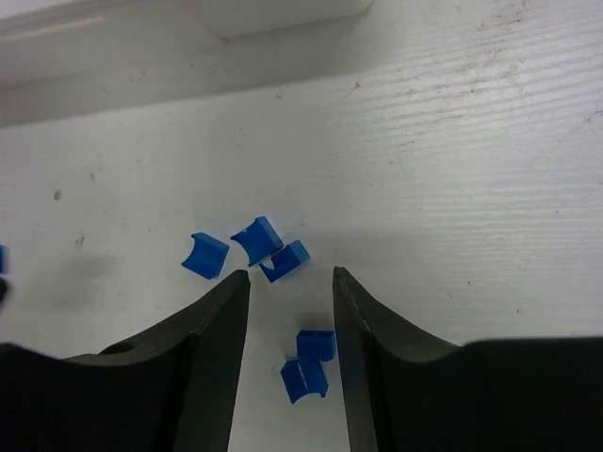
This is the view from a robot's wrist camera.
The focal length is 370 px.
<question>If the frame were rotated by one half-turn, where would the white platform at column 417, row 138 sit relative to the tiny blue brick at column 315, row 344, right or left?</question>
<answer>left</answer>
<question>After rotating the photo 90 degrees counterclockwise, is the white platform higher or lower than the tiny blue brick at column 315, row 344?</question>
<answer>higher</answer>
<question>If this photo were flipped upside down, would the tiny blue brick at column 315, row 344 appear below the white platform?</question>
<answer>no</answer>
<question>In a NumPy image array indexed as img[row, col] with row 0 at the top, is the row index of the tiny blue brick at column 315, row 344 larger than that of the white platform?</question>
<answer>yes</answer>
